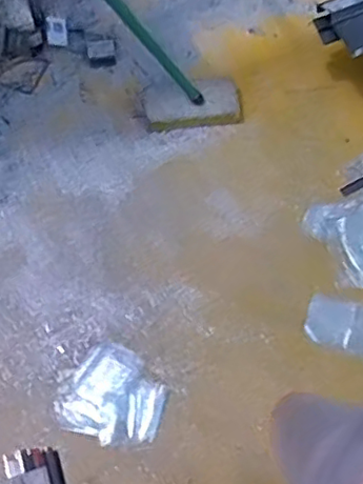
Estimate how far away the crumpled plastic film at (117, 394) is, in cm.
147.6
